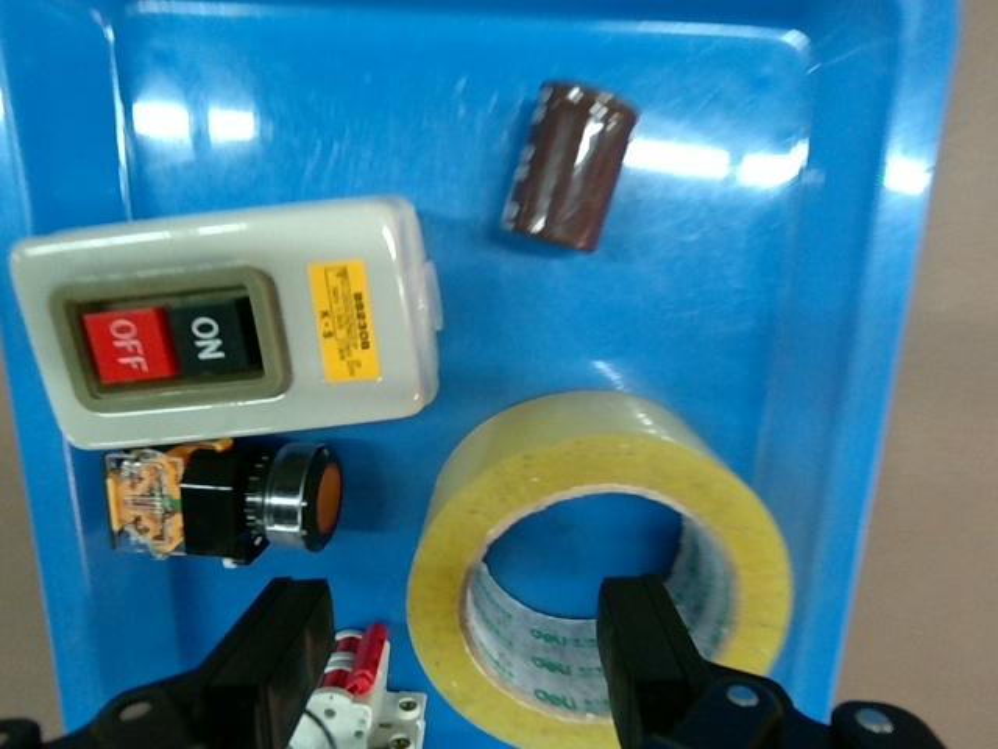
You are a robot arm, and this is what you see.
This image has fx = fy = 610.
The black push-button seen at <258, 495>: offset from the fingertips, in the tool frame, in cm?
Shift 6.6 centimetres left, 2.5 centimetres up and 2.6 centimetres forward.
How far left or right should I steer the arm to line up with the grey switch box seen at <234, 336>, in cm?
Best guess: 5.6 centimetres left.
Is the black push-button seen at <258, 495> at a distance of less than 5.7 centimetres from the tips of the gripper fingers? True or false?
False.
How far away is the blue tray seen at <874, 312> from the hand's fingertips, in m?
Something like 0.145 metres.
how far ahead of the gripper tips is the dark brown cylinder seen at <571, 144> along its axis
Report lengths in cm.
Approximately 1.4 centimetres.
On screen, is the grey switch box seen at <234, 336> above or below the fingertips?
The grey switch box seen at <234, 336> appears above the fingertips in the picture.
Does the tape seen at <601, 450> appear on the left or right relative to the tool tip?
Right, I think.
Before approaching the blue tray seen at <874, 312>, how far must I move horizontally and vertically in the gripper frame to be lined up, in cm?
To line the gripper up with the blue tray seen at <874, 312> in its own frame, it should move 11.9 centimetres right and 8.1 centimetres up.
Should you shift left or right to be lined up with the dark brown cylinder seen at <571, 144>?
Right, judging by the image.
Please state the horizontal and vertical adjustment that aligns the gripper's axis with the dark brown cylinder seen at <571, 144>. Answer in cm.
Move 2.9 centimetres right and 12.7 centimetres up.
